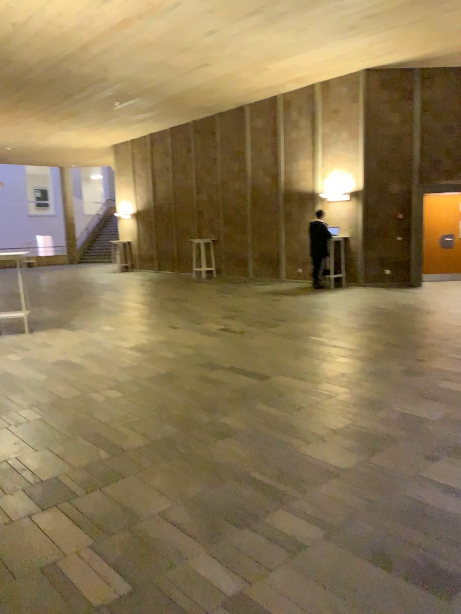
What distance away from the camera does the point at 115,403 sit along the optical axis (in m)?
4.33

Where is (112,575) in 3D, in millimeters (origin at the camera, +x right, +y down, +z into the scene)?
(-485, 1146, 2125)

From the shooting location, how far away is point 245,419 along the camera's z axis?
3.83m

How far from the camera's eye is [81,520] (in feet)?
8.42

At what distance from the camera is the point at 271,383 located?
15.5 ft

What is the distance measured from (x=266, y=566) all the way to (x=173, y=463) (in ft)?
3.74

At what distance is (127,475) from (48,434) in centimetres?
95

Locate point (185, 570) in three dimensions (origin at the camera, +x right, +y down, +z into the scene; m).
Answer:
(-0.19, 1.13, 2.14)

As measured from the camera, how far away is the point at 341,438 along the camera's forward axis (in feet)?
11.3

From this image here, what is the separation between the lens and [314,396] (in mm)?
4344

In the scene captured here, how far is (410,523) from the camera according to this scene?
246 centimetres

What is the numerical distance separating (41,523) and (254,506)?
108 cm

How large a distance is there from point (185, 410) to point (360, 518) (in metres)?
1.89

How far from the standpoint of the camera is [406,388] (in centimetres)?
445

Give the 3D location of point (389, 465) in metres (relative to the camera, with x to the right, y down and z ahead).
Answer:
(0.95, 0.99, 3.06)

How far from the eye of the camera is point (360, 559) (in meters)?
2.18

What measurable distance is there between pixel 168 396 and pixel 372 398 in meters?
1.74
